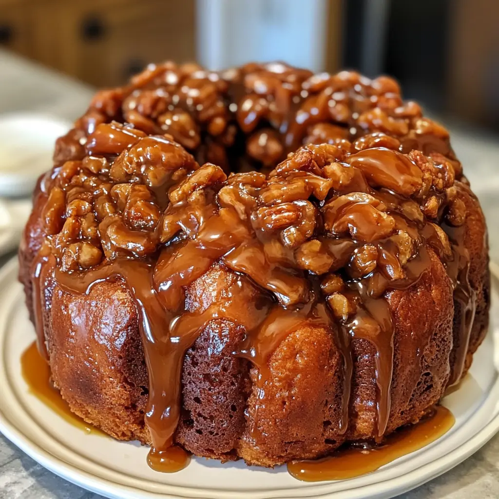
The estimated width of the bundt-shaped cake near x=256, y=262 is twenty-three centimetres.
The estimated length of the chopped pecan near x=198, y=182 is three centimetres.
